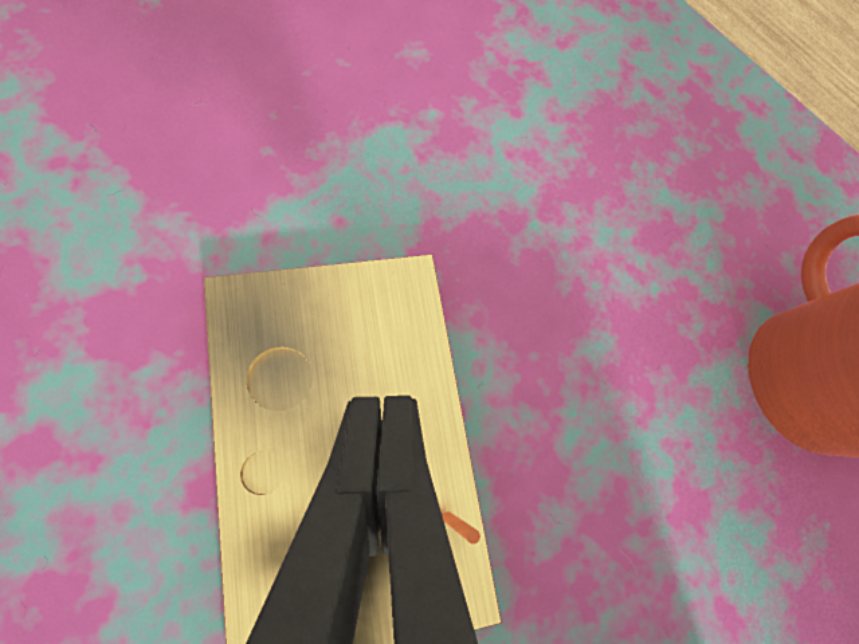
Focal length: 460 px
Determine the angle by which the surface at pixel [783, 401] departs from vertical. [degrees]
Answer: 3
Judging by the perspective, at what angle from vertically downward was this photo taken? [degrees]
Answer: 18
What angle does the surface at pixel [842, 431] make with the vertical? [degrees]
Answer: 3
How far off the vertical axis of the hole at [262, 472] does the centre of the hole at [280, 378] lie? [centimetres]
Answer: 4
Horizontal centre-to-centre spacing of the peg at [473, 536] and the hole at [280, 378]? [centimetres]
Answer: 9
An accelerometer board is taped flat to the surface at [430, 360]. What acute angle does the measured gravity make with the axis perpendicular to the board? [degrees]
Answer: 0
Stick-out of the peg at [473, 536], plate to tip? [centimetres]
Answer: 4
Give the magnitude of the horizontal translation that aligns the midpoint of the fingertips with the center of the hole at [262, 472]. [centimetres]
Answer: 4
